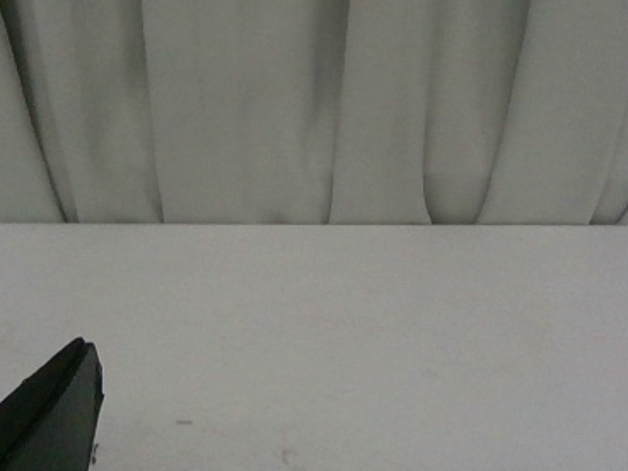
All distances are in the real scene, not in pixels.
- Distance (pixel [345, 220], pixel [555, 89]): 202 millimetres
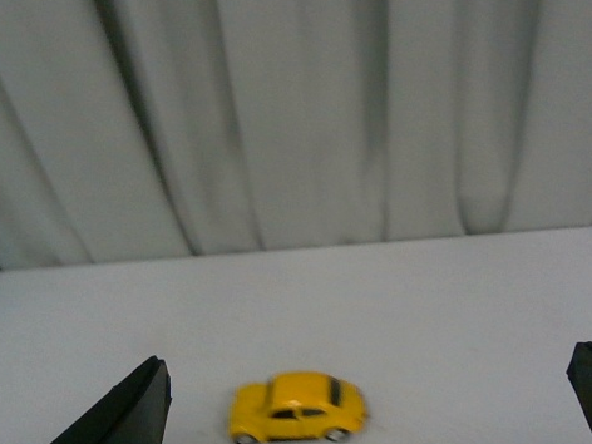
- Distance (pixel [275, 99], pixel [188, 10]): 105 millimetres
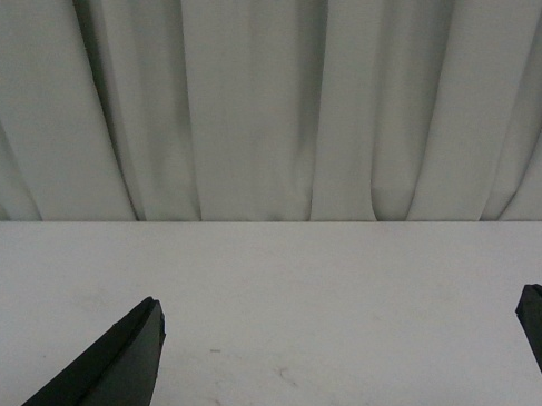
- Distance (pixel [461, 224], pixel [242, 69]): 353 millimetres
